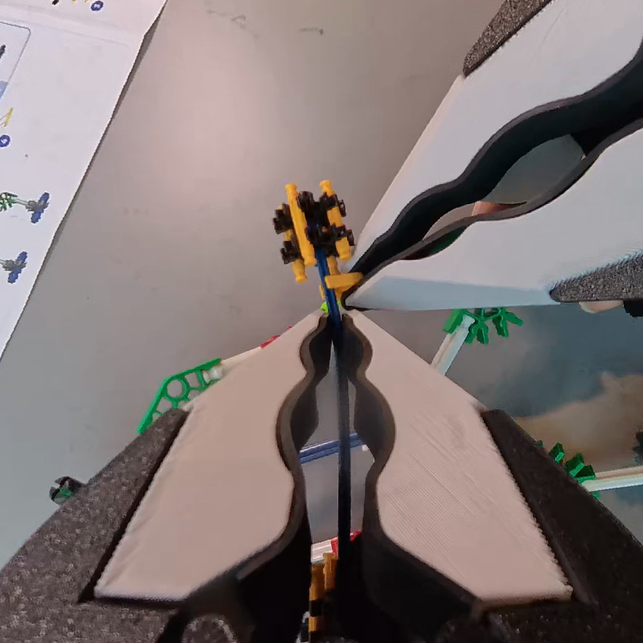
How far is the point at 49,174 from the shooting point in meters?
0.255

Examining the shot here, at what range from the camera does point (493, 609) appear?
58 mm

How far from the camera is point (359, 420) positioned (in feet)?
0.364

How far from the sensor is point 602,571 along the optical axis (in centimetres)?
6.2

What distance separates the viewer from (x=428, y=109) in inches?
8.87

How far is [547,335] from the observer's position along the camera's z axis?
189 mm

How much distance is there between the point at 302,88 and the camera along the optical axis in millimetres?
241

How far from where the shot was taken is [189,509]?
7.4 cm
